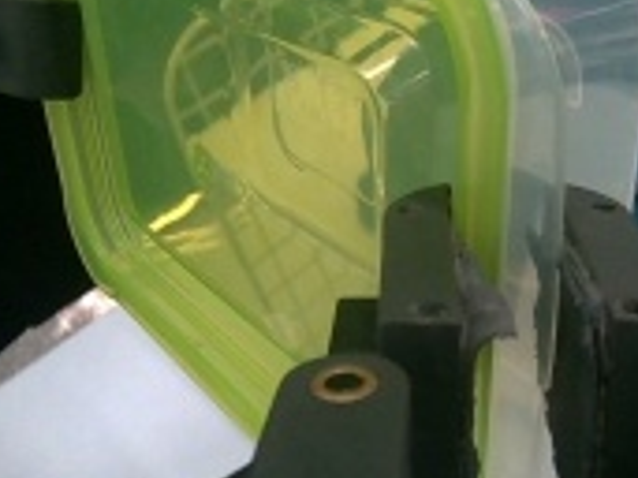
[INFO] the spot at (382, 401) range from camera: 7 centimetres
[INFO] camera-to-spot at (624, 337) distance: 7 centimetres
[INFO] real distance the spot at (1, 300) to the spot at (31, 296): 4 centimetres
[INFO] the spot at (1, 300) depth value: 107 centimetres
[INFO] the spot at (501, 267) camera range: 9 centimetres
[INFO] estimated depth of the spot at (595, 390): 7 centimetres
